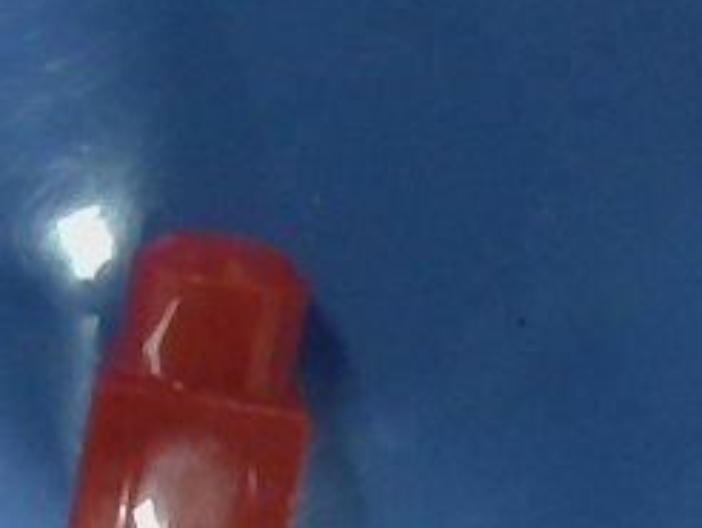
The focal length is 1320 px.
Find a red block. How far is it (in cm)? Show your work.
Pixel: (198, 420)
Edges: (90, 423), (300, 462)
Apparent span = sqrt((300 - 90)^2 + (462 - 423)^2) = 214 px
Actual span: about 3.0 cm
Depth = focal length * actual span / apparent span = 1320 * 3.0 / 214 = 18.5 cm
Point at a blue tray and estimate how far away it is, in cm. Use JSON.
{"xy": [654, 4], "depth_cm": 20.7}
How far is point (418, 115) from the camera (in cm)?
20.9
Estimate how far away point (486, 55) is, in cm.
20.7
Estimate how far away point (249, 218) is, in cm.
21.1
